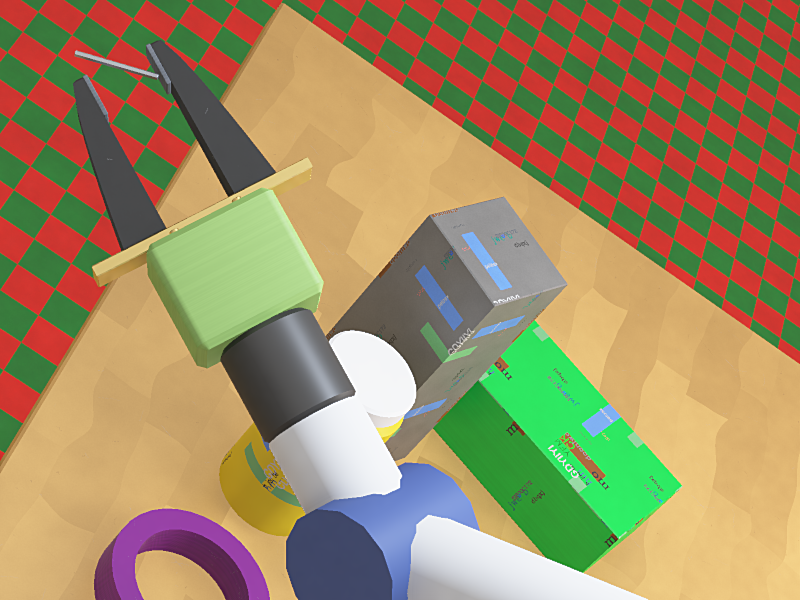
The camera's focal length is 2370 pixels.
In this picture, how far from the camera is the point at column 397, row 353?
From the viewpoint of this photo, the point at column 397, row 353 is 1.45 meters away.
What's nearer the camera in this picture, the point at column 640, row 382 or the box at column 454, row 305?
Of the point at column 640, row 382 and the box at column 454, row 305, the lower depth value goes to the box at column 454, row 305.
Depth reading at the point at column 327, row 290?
The camera sees the point at column 327, row 290 at a depth of 1.67 meters.
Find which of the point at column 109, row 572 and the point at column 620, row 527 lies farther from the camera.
Between the point at column 620, row 527 and the point at column 109, row 572, the one that lies farther from the camera is the point at column 620, row 527.
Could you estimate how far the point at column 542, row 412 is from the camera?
The scene depth at the point at column 542, row 412 is 1.61 meters.
